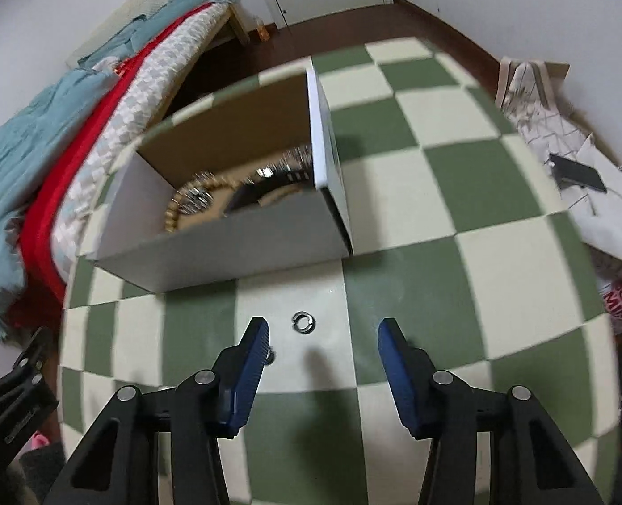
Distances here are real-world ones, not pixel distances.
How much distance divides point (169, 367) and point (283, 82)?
0.227 meters

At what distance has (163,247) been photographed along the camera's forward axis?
0.140 metres

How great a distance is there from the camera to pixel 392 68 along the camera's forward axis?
0.247 metres

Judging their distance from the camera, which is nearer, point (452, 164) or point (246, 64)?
point (452, 164)

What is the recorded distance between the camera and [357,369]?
0.140 meters

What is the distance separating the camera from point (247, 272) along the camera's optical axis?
7.10 inches

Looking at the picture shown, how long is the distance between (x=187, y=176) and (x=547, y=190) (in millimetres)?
312

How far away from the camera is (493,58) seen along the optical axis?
2.357 ft

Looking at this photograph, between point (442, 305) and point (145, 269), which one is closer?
point (442, 305)

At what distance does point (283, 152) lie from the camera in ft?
0.745

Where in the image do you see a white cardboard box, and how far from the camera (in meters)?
(245, 236), 0.139 meters

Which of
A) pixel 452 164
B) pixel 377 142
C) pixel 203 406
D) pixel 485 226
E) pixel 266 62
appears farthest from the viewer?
pixel 266 62

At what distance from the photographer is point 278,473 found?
0.124 m

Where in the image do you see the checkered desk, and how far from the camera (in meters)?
(414, 183), 0.178 meters

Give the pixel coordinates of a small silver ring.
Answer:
[303,322]

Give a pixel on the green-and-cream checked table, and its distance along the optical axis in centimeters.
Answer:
[481,183], 16.2 centimeters

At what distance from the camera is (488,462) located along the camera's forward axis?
9.2 centimetres

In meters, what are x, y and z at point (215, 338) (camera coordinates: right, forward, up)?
(-0.066, 0.175, -0.058)

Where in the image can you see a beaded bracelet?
[174, 214]

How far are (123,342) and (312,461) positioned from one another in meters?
0.192

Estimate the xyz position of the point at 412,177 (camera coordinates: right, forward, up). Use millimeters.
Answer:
(71, 180, 53)

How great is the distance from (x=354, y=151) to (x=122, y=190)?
19.5 centimetres
